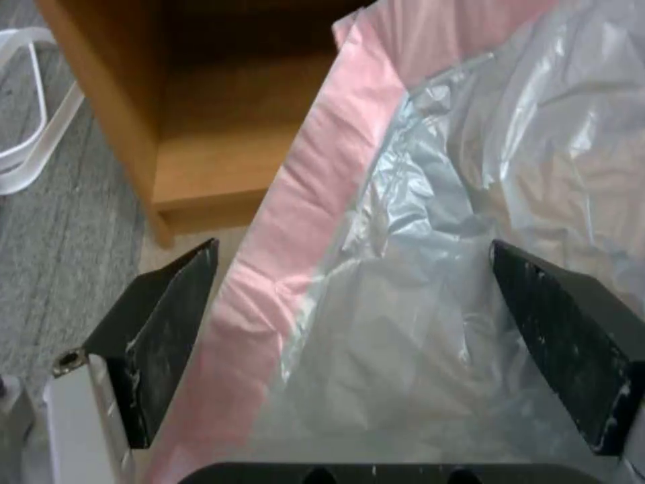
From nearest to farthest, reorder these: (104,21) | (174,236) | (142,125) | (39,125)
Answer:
(104,21) → (142,125) → (174,236) → (39,125)

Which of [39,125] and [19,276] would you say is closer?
[19,276]

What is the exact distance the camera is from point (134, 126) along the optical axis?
13.50 inches

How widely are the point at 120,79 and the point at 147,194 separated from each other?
93 millimetres

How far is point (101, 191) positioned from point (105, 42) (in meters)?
0.222

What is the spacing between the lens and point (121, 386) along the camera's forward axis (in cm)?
7.5

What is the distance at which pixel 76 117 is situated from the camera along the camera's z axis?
522mm

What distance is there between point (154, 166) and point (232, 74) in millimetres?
162

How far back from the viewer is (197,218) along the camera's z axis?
0.419m

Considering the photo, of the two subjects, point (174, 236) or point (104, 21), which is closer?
point (104, 21)

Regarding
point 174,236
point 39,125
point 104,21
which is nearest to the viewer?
point 104,21

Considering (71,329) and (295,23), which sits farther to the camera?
(295,23)

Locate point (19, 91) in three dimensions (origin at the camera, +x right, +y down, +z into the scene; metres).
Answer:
(-0.500, -0.187, 0.538)

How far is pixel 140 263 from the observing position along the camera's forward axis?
0.420 m

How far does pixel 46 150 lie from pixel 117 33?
0.890 feet

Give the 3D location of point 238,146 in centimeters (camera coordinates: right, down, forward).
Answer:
(-10.9, -9.2, 42.1)

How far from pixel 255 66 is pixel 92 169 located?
265 mm

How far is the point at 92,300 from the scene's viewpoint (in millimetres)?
399

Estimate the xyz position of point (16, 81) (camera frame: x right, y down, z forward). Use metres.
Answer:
(-0.514, -0.203, 0.548)

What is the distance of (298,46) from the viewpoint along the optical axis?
0.514 metres

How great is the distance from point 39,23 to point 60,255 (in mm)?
423

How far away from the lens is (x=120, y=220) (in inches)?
17.57

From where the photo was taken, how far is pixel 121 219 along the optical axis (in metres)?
0.446
